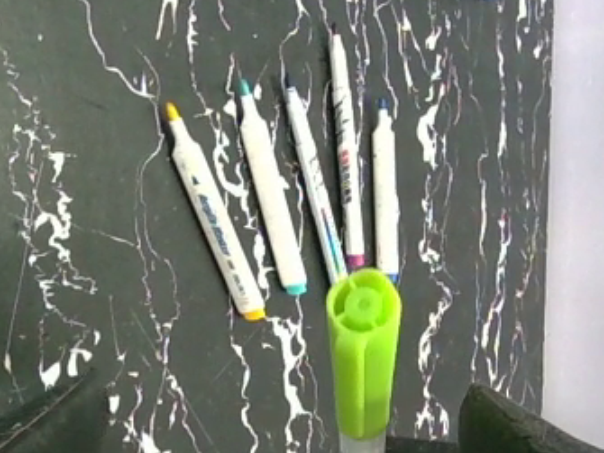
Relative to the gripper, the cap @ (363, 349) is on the right.
